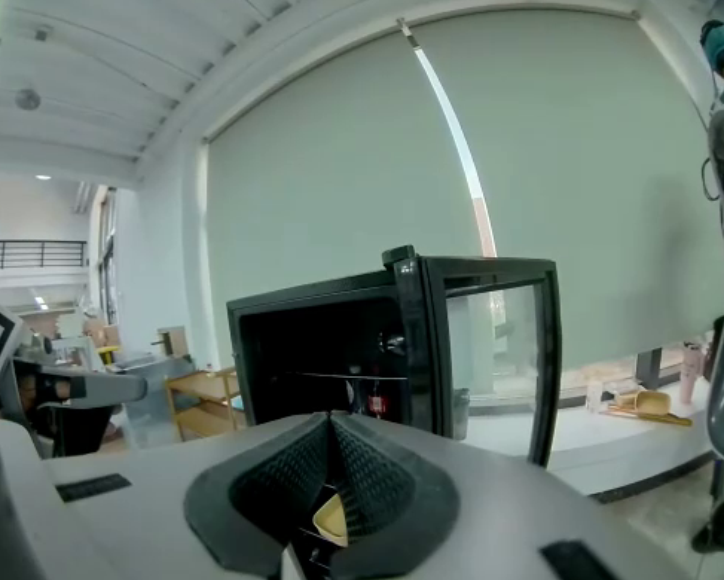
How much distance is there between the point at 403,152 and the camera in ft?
3.271

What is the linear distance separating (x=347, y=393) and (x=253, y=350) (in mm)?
315

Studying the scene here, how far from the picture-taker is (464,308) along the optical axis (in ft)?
0.914

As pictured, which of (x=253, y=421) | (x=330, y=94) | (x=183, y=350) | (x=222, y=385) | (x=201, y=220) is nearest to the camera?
(x=253, y=421)

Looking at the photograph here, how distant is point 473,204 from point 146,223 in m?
2.702

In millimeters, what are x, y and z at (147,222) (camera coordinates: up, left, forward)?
(697, 2070, 1572)

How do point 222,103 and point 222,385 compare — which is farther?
point 222,103

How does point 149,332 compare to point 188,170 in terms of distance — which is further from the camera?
point 149,332

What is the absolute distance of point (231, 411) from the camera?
820 mm

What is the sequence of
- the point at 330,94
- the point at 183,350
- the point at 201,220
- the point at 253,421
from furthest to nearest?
the point at 201,220 > the point at 183,350 > the point at 330,94 > the point at 253,421

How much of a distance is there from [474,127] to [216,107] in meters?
1.842

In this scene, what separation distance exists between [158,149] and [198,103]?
0.755 meters

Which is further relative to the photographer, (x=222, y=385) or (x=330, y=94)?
(x=330, y=94)

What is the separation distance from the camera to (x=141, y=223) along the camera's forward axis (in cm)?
163.5

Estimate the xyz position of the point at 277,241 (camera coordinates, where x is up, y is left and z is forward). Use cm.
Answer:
(28.9, 49.4, 124.1)

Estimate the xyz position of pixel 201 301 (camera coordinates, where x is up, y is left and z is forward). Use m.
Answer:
(-0.076, 1.161, 1.379)

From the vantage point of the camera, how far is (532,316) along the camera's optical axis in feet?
1.253

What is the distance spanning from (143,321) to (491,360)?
2756 mm

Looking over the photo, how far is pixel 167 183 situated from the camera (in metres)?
1.419

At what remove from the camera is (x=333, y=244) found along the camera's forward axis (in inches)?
44.44

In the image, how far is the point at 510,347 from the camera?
1.112 feet

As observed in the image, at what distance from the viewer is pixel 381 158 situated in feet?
3.394

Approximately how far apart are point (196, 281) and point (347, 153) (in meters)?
1.332
